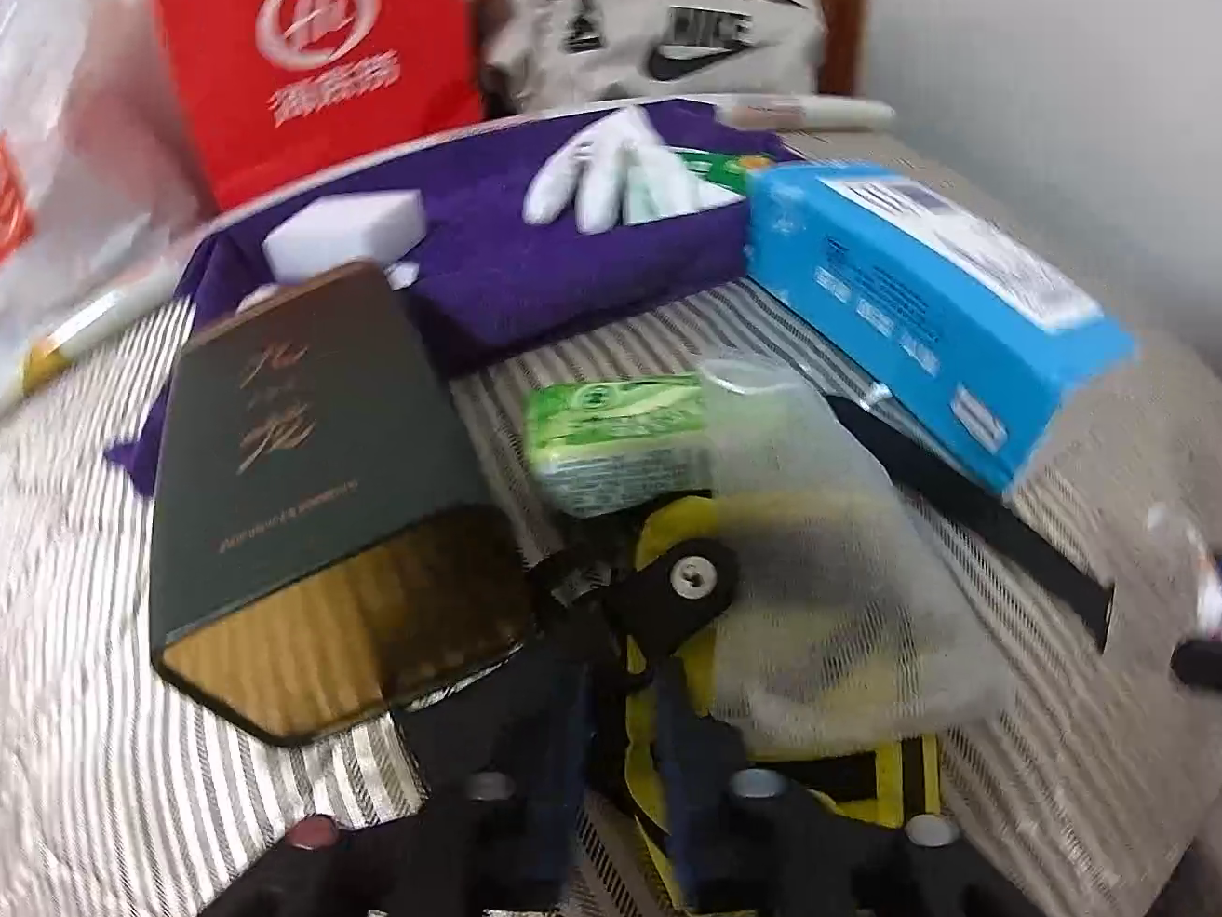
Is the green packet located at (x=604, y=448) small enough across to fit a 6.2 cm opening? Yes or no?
Yes.
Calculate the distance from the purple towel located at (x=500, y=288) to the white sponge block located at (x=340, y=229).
12.1 cm.
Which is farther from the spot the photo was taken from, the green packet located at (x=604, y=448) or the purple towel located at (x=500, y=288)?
The purple towel.
